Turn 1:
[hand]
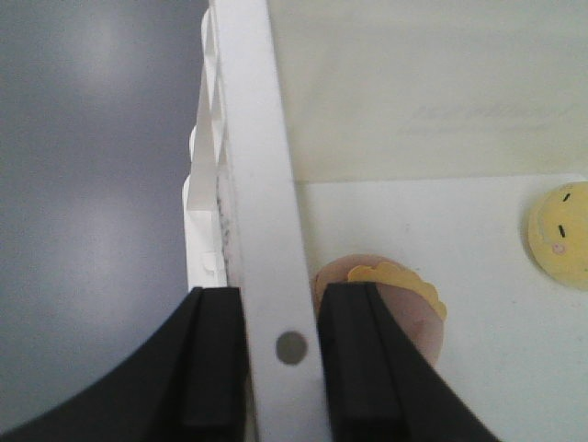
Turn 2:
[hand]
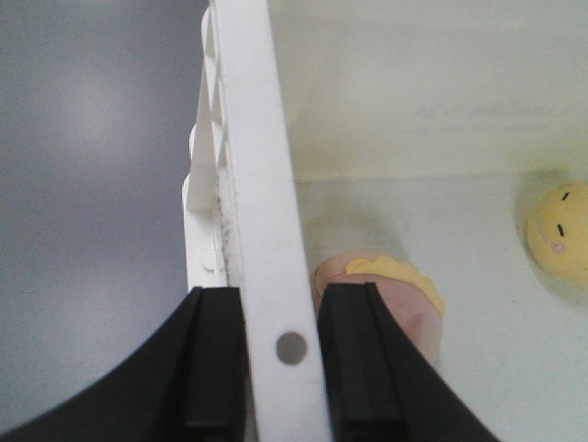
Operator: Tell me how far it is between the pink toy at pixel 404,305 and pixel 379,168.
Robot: It's about 4.3in.
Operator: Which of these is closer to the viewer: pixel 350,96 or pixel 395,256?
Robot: Pixel 350,96, by the look of it.
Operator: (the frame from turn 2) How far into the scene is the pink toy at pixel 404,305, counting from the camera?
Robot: It's about 11.0in away.
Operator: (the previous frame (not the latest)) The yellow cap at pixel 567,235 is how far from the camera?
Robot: It's 13.7in away.
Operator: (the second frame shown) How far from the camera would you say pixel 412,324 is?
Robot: I'd say 11.0in.
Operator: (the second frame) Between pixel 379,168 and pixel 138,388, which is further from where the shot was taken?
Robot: Probably pixel 379,168.
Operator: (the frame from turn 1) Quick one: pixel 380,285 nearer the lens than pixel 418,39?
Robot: No.
